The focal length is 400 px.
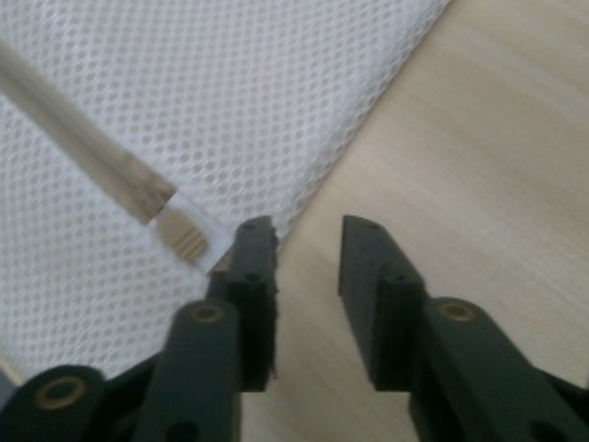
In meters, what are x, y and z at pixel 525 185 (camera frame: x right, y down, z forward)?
(0.080, -0.012, 0.143)

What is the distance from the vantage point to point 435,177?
0.15 metres

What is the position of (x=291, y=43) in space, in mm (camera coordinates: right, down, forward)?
(-1, -69, 155)

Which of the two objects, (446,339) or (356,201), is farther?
(356,201)

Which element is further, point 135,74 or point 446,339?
point 135,74

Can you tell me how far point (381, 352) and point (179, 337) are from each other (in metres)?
0.04

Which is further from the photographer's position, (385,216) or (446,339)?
(385,216)

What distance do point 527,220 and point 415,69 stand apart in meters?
0.07

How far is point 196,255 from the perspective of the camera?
0.14 meters

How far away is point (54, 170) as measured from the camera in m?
0.15

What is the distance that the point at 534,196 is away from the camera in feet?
0.47

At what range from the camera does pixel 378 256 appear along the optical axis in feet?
0.28

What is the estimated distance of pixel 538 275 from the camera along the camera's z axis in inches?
5.44

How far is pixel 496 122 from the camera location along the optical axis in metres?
0.15

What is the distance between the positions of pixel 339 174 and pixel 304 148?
0.69 inches

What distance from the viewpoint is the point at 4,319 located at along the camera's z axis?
0.506ft

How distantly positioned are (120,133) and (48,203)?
0.04 meters

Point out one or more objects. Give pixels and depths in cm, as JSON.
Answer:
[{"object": "table", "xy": [525, 139], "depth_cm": 14.5}]
